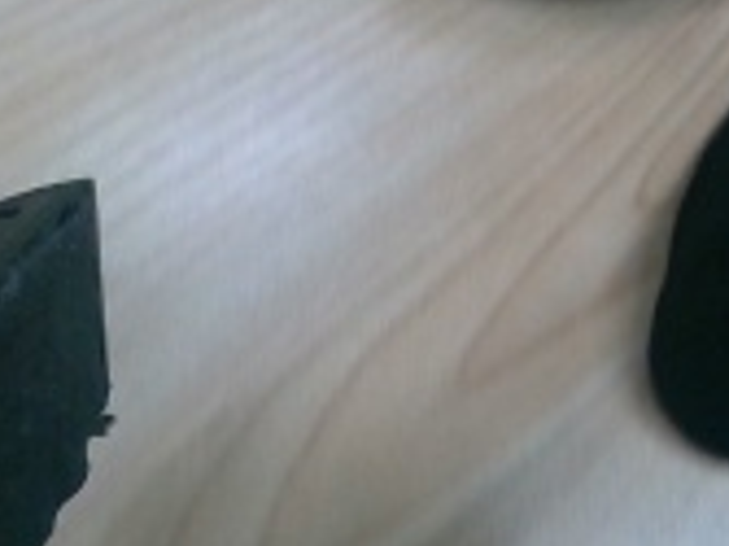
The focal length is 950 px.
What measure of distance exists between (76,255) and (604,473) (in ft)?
0.28

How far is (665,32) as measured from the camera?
191 millimetres

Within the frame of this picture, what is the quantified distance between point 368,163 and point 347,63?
22mm

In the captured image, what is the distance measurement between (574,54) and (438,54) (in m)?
0.03

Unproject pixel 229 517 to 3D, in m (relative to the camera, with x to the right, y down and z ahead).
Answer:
(-0.017, 0.031, 0.123)

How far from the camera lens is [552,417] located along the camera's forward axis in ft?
0.46

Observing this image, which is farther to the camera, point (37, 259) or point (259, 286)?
point (259, 286)

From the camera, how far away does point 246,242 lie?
5.66 inches

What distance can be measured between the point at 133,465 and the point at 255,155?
0.177 feet

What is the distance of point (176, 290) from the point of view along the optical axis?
0.14 metres

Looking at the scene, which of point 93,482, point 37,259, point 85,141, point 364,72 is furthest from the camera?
point 364,72

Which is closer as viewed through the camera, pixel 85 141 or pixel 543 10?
pixel 85 141

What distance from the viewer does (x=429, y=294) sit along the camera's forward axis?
0.15m

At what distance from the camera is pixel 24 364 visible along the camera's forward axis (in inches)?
3.11

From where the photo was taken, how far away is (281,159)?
0.15 m

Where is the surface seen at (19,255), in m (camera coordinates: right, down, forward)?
(-0.029, -0.002, 0.080)

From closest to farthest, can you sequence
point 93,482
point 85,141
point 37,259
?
point 37,259, point 93,482, point 85,141

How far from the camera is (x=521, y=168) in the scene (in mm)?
164

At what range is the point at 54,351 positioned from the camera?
0.09 metres

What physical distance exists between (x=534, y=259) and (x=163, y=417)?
0.212 ft

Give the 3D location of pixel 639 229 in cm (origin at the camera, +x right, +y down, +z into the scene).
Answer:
(4.7, -0.8, 16.3)

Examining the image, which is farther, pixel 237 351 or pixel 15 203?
pixel 237 351

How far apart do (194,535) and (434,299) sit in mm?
50
